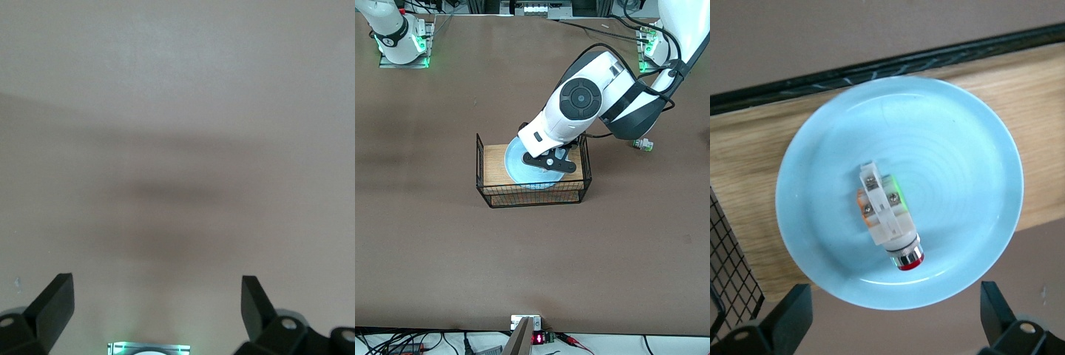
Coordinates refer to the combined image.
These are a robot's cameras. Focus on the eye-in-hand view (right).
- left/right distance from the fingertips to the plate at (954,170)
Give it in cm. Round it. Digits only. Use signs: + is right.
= +4
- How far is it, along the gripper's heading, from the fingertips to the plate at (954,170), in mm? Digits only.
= 75
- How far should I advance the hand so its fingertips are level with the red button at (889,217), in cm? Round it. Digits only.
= 3
